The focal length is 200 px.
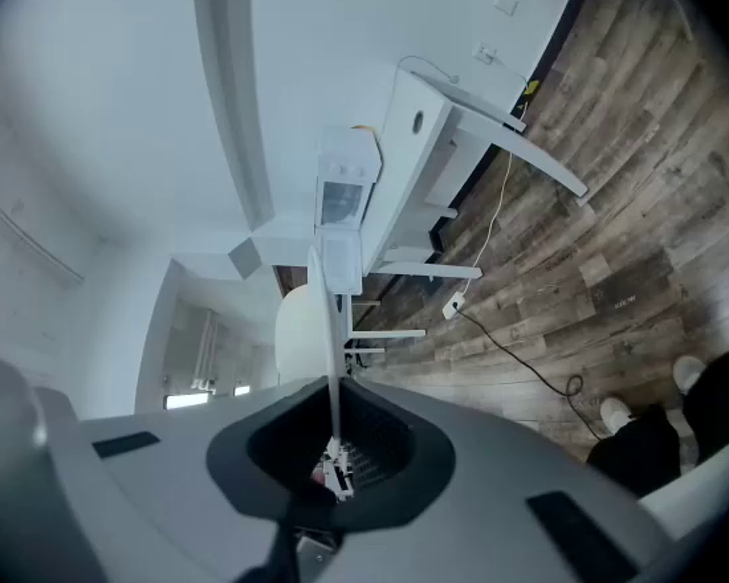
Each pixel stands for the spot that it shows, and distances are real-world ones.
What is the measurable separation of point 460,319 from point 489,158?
107.9 cm

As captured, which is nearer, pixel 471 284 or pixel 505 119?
pixel 505 119

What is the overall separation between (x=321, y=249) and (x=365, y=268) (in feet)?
0.80

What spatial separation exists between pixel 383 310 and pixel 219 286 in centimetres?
217.6

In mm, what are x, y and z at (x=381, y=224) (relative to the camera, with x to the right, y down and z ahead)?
(67, -258, 750)

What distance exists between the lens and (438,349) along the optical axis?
160.4 cm

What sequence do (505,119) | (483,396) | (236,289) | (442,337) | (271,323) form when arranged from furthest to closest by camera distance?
1. (271,323)
2. (236,289)
3. (442,337)
4. (483,396)
5. (505,119)

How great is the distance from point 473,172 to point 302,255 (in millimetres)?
1350

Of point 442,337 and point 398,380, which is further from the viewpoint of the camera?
point 398,380

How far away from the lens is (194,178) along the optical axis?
29.75 inches

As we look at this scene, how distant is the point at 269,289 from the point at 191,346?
6.368ft

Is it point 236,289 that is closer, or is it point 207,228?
point 207,228

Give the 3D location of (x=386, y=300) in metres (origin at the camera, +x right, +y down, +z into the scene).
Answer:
(0.302, 0.120, 2.767)

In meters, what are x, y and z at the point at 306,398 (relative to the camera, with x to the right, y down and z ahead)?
(-0.026, 0.050, 0.086)

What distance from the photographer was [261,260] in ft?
4.97

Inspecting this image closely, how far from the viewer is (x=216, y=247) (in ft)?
3.73

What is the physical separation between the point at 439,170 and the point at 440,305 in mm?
1231

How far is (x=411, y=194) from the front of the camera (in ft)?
1.83

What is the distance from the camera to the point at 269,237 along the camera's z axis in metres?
1.27

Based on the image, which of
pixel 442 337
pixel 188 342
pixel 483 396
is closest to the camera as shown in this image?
pixel 483 396

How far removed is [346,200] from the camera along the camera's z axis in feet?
2.90

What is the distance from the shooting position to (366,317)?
3.63m

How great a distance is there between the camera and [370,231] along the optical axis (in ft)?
2.93
